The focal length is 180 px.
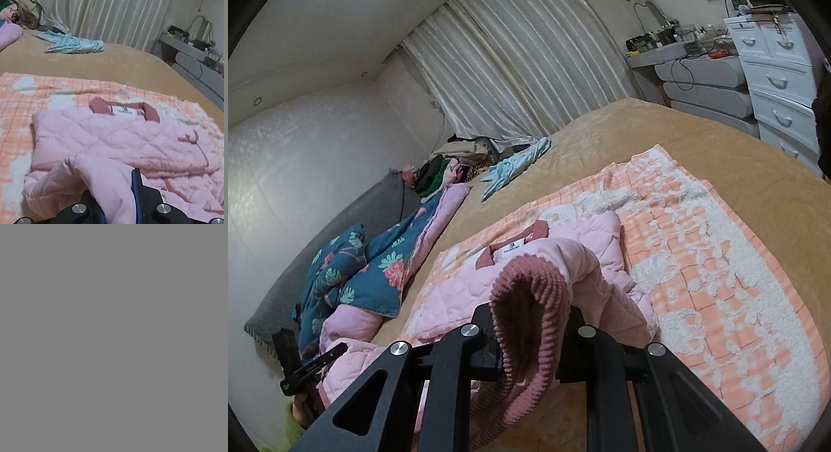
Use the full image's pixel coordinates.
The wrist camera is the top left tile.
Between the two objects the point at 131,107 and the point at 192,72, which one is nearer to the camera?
the point at 131,107

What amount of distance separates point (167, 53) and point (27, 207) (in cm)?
312.3

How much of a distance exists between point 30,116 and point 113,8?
101.06 inches

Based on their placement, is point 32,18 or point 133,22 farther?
point 133,22

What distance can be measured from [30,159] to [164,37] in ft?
9.846

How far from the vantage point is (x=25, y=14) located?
178.5 cm

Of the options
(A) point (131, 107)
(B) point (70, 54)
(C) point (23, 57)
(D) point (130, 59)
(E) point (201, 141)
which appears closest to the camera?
(E) point (201, 141)

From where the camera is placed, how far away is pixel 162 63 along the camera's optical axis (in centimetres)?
162.2

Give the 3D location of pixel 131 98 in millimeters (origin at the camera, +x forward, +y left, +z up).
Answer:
(741, -80, 59)

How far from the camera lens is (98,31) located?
2634mm

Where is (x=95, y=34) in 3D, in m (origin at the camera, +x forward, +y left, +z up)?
(2.653, 0.276, 1.240)

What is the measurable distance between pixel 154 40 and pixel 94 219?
3.182m

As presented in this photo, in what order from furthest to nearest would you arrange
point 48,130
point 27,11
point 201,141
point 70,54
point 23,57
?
1. point 27,11
2. point 70,54
3. point 23,57
4. point 201,141
5. point 48,130

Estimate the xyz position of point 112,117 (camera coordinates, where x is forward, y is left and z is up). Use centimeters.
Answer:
(45.8, -0.1, -1.5)

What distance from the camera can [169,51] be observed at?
111.88 inches

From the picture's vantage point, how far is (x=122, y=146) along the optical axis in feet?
1.207

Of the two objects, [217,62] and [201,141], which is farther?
[217,62]

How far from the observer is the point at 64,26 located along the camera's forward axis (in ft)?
7.871

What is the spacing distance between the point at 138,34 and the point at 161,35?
441 millimetres

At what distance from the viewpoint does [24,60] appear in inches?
33.43

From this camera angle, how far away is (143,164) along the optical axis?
35.0 centimetres

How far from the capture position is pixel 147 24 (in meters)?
2.694

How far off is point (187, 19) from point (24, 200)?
349.6 cm
